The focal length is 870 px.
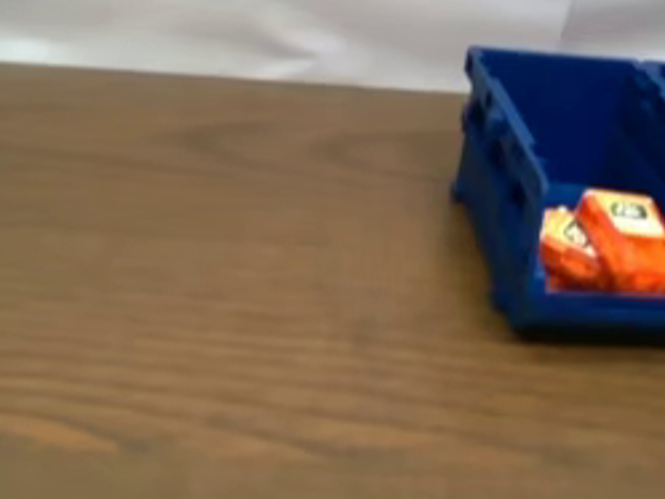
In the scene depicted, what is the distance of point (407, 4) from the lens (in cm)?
56.7

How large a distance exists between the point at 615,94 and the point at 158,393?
0.30 m

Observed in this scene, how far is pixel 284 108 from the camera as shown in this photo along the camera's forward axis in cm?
57.7

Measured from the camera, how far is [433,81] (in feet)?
1.97

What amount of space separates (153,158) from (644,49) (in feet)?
1.12

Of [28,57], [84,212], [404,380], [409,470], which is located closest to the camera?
[409,470]

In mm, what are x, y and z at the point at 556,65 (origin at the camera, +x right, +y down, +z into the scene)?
(121, -100, 473)

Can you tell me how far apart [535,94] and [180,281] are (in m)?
0.22

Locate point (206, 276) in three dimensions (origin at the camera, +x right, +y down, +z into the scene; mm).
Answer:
(-60, 13, 412)

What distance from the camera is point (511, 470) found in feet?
1.10

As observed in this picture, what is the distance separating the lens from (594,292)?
0.39 m

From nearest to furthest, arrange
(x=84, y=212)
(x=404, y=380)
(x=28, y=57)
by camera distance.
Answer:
(x=404, y=380), (x=84, y=212), (x=28, y=57)

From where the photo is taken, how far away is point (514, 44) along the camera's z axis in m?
0.59

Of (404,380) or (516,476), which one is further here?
(404,380)

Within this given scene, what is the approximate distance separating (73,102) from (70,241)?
157 millimetres

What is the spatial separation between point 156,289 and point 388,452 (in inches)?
5.33

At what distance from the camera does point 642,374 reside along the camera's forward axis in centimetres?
39.0

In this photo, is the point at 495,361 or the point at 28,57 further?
the point at 28,57

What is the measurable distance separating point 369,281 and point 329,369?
0.229 feet

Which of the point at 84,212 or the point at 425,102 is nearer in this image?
the point at 84,212

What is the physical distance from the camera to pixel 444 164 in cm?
53.4

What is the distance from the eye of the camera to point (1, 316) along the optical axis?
0.37 meters

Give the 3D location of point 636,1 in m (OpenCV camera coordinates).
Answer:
(0.200, -0.164, 0.575)
